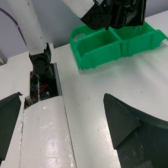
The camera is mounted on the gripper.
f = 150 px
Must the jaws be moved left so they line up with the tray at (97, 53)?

Nope.

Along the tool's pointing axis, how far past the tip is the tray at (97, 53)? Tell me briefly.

Approximately 32.7 cm.

